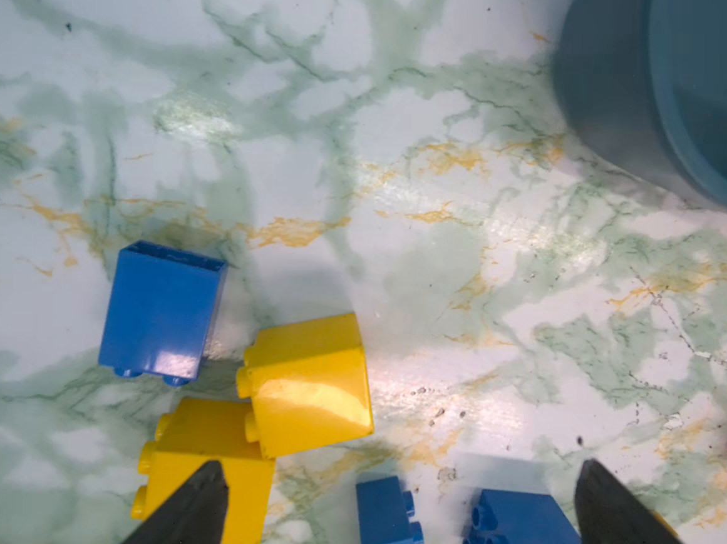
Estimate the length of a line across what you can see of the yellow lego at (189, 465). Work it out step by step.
True span ~ 4.4 cm
Endpoints: (140, 456), (272, 480)
Span in pixels = sqrt((272 - 140)**2 + (480 - 456)**2) = 134 px
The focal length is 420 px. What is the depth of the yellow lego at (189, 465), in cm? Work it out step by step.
Distance from the camera = focal length * true span / span in pixels = 420 * 4.4 / 134 = 13.8 cm
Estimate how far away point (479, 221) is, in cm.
17.6
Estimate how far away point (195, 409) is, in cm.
16.0
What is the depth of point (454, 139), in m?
0.168
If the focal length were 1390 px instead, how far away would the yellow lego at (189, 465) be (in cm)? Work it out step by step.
Distance from the camera = focal length * true span / span in pixels = 1390 * 4.4 / 134 = 45.6 cm
